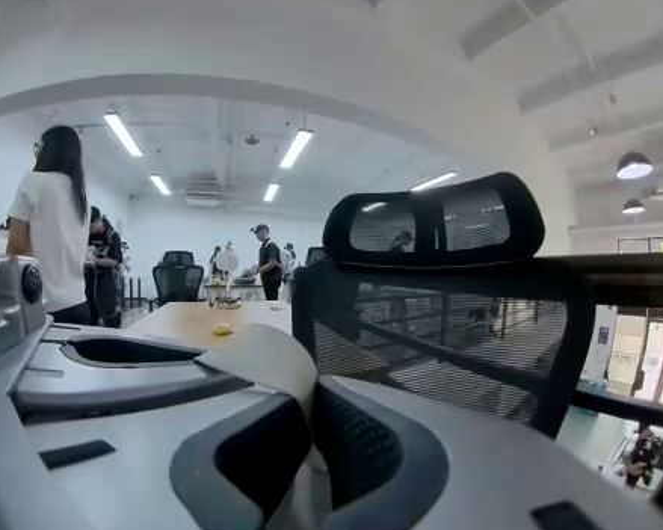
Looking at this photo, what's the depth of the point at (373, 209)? 0.44m
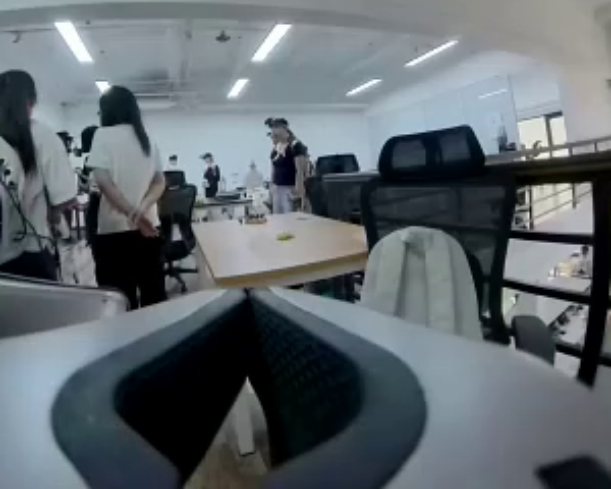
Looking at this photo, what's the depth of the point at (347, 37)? 3.99m
